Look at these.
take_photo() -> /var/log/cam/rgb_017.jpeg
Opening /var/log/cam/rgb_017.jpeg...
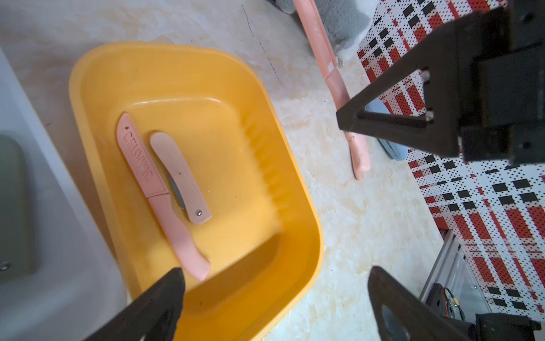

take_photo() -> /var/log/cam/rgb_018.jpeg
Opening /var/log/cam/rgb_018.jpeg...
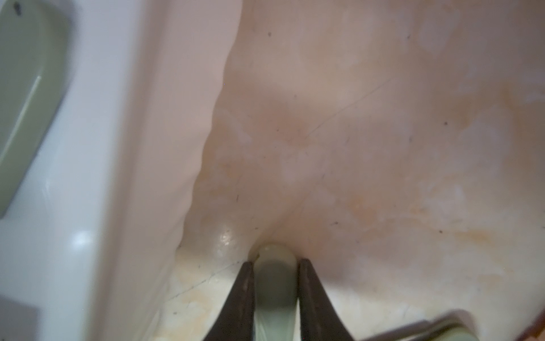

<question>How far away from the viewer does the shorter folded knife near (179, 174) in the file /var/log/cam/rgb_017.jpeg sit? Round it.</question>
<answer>Maybe 20 cm.</answer>
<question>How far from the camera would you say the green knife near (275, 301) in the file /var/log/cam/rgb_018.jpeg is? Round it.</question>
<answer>I'd estimate 8 cm.</answer>
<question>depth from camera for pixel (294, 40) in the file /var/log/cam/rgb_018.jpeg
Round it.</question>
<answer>8 cm or so.</answer>
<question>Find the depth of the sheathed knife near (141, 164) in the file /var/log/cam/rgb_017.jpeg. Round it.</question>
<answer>I'd say 19 cm.</answer>
